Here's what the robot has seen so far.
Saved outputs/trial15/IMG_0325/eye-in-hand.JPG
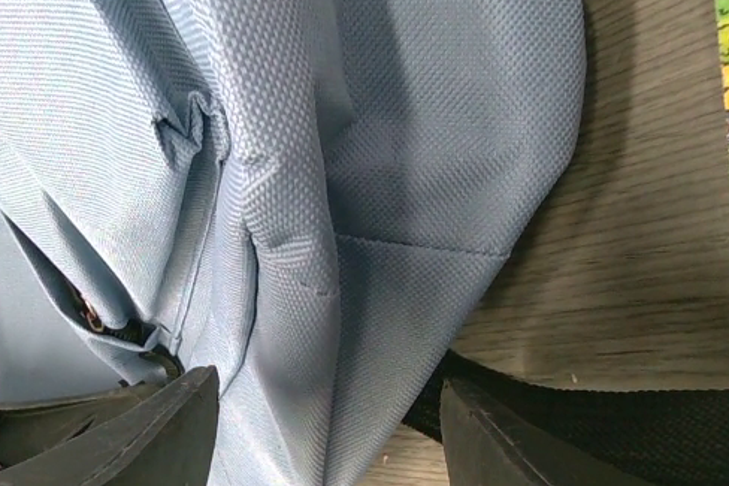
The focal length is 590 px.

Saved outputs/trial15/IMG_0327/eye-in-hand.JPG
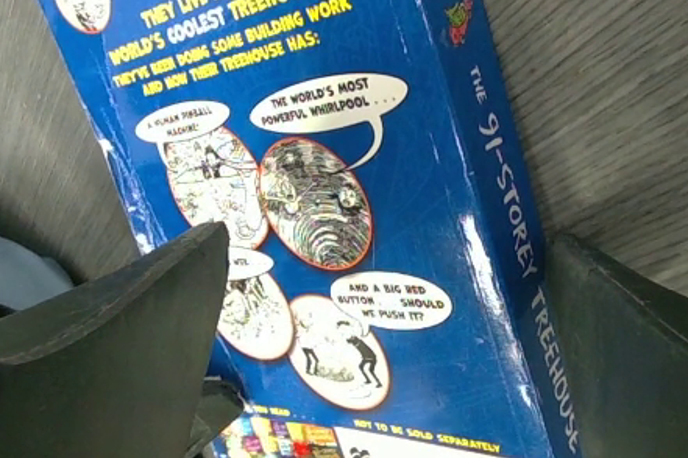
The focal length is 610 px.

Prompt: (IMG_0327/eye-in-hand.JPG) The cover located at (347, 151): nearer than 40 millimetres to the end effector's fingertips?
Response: Yep

